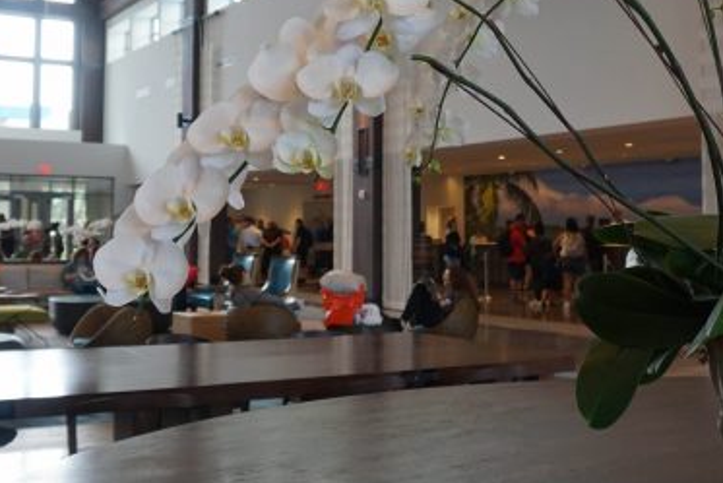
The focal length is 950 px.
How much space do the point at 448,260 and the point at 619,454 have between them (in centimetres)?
1107

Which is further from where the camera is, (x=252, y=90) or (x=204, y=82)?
(x=204, y=82)

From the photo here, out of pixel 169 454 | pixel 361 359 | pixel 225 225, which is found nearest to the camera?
pixel 169 454

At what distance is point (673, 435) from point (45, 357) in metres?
2.68

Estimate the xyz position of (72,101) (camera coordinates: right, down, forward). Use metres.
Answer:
(-6.41, -3.11, 21.01)

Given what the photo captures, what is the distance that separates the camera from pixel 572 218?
13.7 metres

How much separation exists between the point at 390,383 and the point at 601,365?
2355 millimetres

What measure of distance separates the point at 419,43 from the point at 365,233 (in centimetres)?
1078

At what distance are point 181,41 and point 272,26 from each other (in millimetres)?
3430

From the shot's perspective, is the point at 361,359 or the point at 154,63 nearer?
the point at 361,359

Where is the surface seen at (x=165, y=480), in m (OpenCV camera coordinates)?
(-0.24, 0.28, 1.17)

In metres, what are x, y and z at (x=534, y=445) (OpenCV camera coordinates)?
(0.23, 0.27, 1.31)

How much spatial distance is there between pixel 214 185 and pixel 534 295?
13.3m

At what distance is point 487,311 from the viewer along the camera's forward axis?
1306 cm

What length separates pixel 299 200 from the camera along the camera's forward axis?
818 inches

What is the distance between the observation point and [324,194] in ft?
61.3

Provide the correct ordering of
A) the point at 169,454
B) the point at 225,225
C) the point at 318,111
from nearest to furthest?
the point at 318,111 → the point at 169,454 → the point at 225,225

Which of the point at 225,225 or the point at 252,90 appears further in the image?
the point at 225,225

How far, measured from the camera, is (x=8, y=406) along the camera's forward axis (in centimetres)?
266

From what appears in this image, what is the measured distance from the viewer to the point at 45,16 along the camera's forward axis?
20464 mm

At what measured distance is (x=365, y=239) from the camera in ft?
37.7

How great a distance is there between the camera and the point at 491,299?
558 inches

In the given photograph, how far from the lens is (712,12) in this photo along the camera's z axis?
3.27ft
